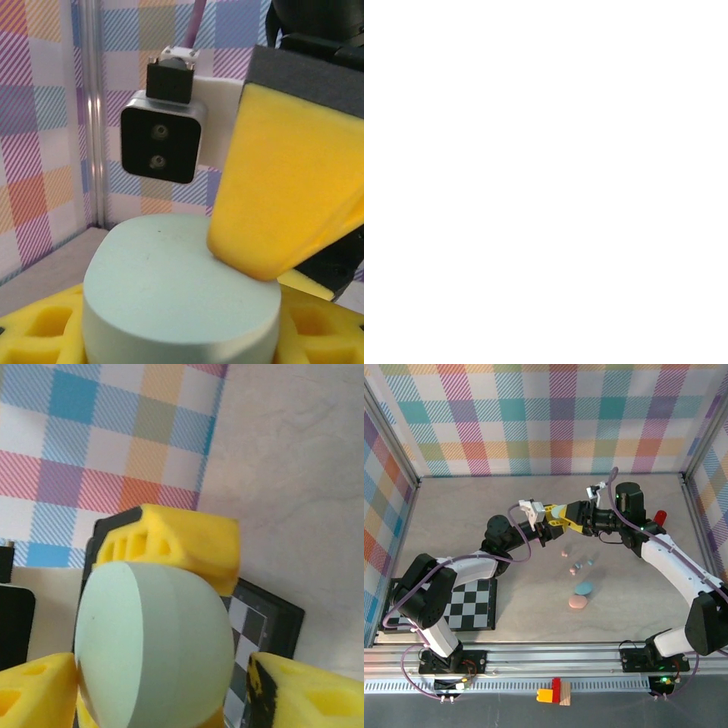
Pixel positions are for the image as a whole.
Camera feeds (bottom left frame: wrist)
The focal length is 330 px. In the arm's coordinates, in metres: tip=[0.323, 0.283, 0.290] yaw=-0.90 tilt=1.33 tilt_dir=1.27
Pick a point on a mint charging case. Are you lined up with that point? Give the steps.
Mint charging case: pixel (153, 649)
Going straight down, the gripper lands at: (161, 669)
Offset right in the picture ~ 0.027 m (measured in the arm's xy plane; from this camera angle, the point appears left of the landing spot)
Offset up in the picture ~ 0.000 m
Picture right, in the arm's axes = (cos(yaw), sin(yaw)) = (cos(-0.90), sin(-0.90)) = (0.622, -0.783)
Picture up, in the arm's axes = (-sin(yaw), cos(yaw)) = (0.783, 0.622)
Move = offset right * picture right + offset up * picture up = 0.027 * (0.622, -0.783) + 0.000 * (0.783, 0.622) = (0.017, -0.021) m
New position = tip + move = (0.323, 0.283) + (0.017, -0.021) = (0.340, 0.262) m
Length of the move = sqrt(0.017**2 + (-0.021)**2) = 0.027 m
Lined up (within 0.02 m)? 0.027 >= 0.02, so no
